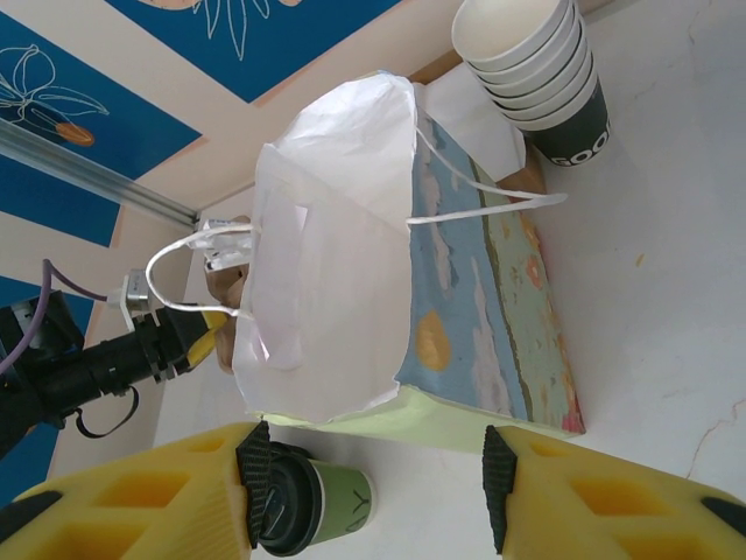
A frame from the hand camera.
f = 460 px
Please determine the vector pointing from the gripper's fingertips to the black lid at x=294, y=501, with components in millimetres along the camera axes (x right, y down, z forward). (-69, 163, 311)
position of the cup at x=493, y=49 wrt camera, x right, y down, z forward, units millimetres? (92, -172, 339)
